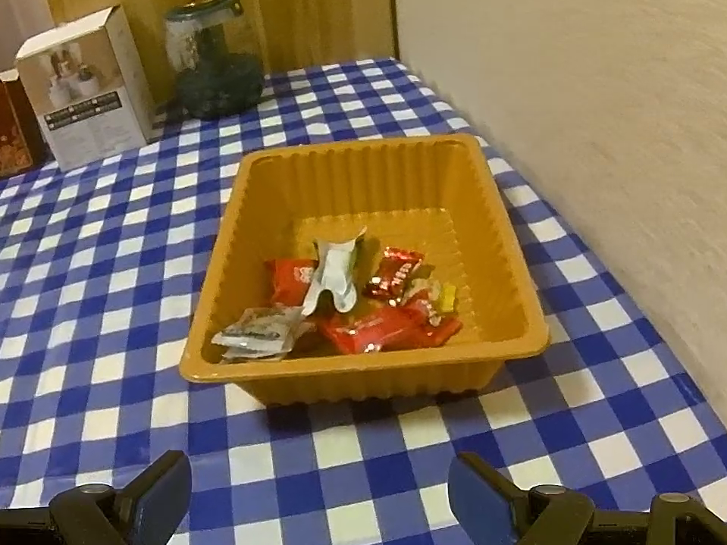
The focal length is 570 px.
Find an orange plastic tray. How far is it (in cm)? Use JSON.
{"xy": [420, 192], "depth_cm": 50.3}
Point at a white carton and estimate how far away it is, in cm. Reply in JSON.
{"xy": [83, 76], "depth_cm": 62.8}
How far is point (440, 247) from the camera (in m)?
0.47
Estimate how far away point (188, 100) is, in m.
0.72
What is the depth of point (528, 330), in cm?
30.5
